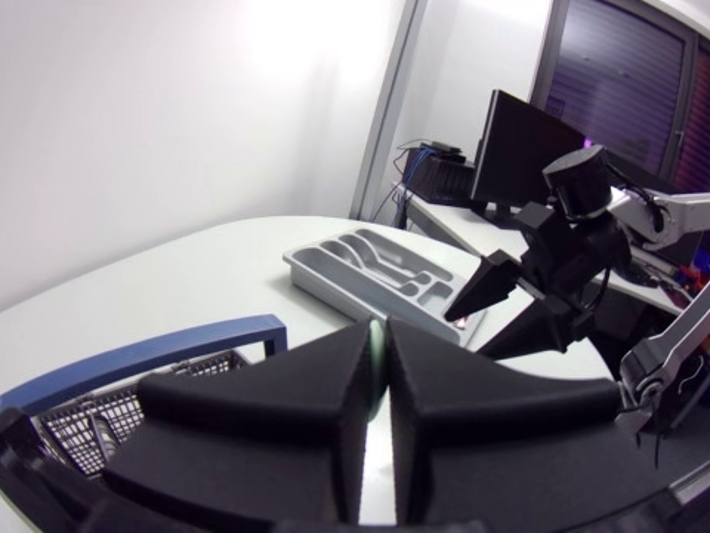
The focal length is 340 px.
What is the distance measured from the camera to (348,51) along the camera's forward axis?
96.3 cm

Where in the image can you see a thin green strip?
[377,356]

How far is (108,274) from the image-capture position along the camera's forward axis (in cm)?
50.8

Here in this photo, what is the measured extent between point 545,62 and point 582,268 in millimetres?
2188

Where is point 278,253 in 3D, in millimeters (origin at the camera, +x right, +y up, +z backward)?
(-171, 27, -739)

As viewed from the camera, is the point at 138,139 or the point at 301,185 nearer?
the point at 138,139

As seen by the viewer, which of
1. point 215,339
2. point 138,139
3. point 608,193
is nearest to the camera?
point 215,339

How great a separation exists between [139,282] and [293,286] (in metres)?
0.298

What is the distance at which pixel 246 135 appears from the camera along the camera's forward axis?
77.7 centimetres

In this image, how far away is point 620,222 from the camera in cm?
27.7

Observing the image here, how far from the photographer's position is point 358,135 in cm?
128.2

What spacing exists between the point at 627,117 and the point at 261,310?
2484mm

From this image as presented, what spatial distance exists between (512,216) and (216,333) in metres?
1.613

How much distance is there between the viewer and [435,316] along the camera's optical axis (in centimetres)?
57.1

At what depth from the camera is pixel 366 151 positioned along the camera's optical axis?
3.183ft

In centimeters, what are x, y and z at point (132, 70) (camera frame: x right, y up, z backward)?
(-40.6, 33.3, -42.2)

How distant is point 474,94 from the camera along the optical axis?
74.25 inches

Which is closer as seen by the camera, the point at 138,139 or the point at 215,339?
the point at 215,339
